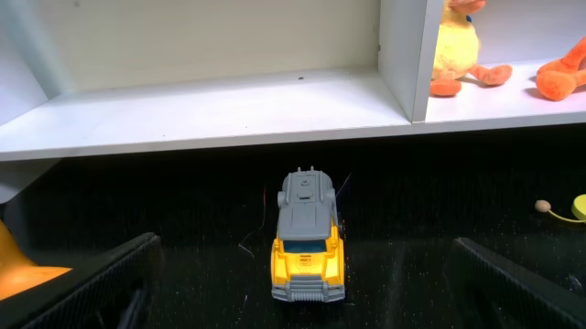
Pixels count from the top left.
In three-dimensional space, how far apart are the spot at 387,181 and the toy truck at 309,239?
roughly 196 millimetres
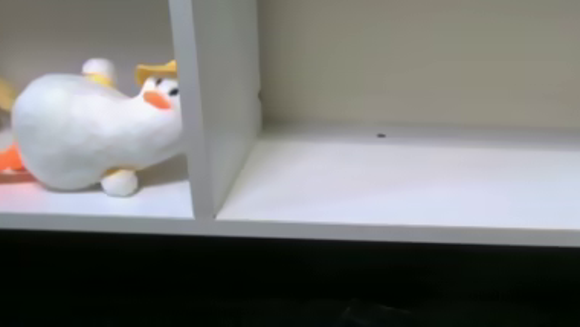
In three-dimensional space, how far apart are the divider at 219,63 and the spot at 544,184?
roughly 249 millimetres
